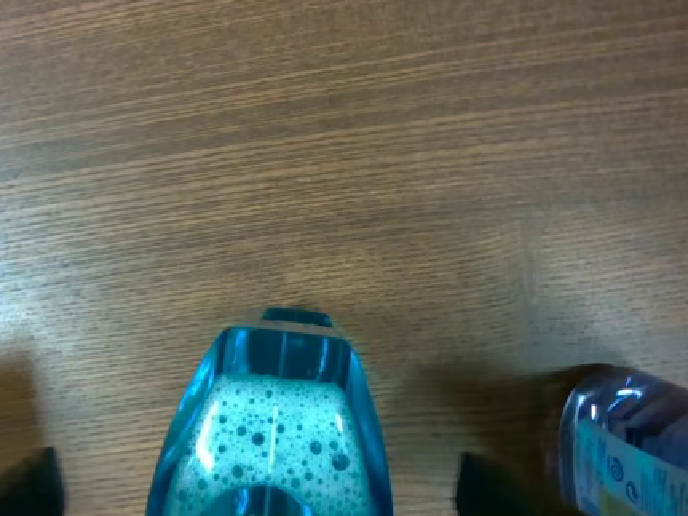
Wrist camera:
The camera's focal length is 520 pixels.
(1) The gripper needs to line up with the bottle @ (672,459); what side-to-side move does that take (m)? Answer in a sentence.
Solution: The lateral shift required before the jaws line up with the bottle @ (672,459) is 0.107 metres to the right.
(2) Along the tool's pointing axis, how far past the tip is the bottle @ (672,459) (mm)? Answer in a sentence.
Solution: The fingertips would draw level with the bottle @ (672,459) after a forward move of 35 millimetres.
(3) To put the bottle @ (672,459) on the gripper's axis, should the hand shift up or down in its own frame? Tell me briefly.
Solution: It's down in the gripper's frame.
